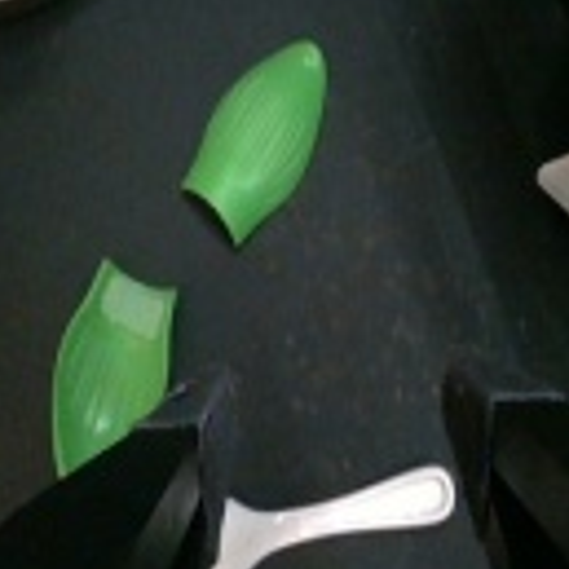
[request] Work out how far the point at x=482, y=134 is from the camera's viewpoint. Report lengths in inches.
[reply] 9.3
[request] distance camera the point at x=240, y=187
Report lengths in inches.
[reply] 8.9
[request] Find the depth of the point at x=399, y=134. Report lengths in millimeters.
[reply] 236
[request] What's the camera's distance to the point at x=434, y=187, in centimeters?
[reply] 23.3
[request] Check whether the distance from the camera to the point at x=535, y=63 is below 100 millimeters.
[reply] no
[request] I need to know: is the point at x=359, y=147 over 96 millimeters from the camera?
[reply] yes
